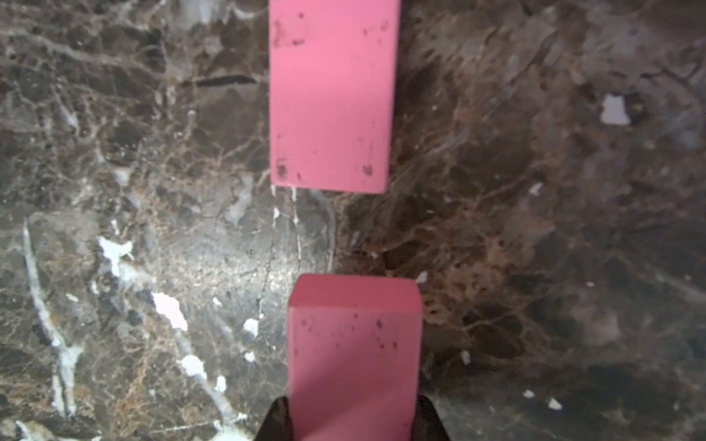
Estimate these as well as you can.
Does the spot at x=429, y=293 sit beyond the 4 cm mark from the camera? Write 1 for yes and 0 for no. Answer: 1
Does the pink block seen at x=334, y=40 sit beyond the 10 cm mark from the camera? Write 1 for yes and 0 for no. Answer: 0
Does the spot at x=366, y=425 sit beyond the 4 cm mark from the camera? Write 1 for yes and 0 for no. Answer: 1
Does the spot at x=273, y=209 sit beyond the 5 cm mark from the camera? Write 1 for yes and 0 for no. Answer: 1
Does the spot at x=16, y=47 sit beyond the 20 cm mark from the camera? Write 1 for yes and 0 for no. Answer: 0
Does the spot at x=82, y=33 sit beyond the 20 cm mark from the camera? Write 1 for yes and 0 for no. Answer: 0
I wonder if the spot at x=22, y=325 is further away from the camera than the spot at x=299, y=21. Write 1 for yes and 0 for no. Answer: 1
